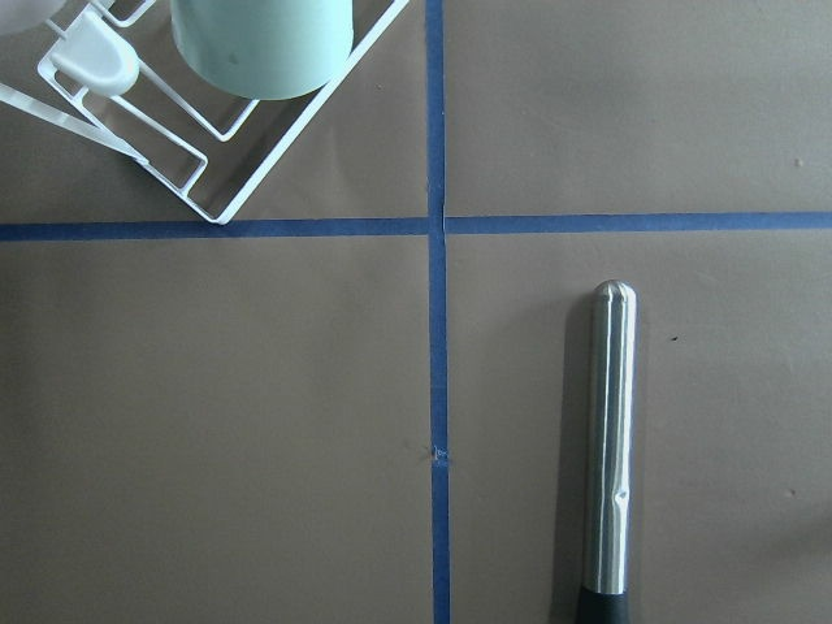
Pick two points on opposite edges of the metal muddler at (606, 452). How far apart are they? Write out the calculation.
True size ≈ 2.3 cm
Opposite edges: (588, 452), (630, 453)
Apparent size = √((630 - 588)² + (453 - 452)²) = 42 px
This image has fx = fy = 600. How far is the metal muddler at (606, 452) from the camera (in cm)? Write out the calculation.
Distance = focal length × true size / apparent size = 600 × 2.3 / 42 = 32.9 cm
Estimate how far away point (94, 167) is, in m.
0.339
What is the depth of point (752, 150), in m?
0.340
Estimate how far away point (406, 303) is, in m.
0.344
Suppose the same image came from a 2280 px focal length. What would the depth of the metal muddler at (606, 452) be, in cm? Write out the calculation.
Distance = focal length × true size / apparent size = 2280 × 2.3 / 42 = 124.9 cm
